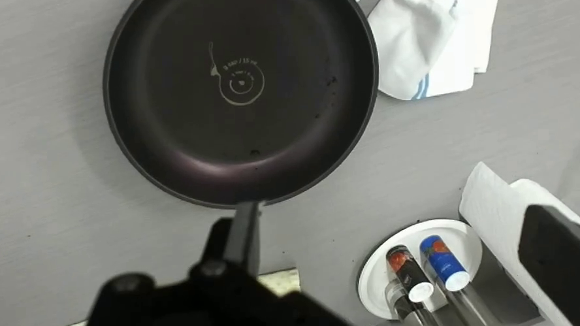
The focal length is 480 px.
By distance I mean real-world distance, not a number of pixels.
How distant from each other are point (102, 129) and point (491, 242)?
21.07 inches

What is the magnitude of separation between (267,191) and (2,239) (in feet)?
1.14

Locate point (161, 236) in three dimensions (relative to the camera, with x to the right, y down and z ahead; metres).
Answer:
(-0.180, 0.102, 0.670)

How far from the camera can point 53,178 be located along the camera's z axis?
0.60m

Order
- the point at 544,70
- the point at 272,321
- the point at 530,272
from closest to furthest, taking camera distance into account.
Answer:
the point at 272,321
the point at 530,272
the point at 544,70

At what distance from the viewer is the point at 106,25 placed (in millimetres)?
522

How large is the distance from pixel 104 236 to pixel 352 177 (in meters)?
0.35

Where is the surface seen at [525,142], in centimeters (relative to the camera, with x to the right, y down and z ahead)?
(35.9, -3.1, 72.6)

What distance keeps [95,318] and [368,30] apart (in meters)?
0.49

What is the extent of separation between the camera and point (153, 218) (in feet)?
2.14

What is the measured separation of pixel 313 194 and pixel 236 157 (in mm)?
135

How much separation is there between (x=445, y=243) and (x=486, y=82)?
0.26 meters

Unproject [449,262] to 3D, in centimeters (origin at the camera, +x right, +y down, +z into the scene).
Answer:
(23.4, 14.6, 69.9)

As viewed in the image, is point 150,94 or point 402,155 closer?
point 150,94

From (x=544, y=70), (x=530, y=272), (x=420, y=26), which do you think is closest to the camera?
(x=530, y=272)

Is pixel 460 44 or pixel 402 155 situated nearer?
pixel 460 44

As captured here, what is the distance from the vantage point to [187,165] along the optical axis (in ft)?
1.99

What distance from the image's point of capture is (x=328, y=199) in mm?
706

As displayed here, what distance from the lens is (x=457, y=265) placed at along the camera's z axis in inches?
27.22

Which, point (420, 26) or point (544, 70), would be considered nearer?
point (420, 26)

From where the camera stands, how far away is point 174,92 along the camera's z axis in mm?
573

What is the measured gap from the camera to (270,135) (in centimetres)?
62.0

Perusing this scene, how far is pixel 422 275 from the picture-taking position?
0.70m
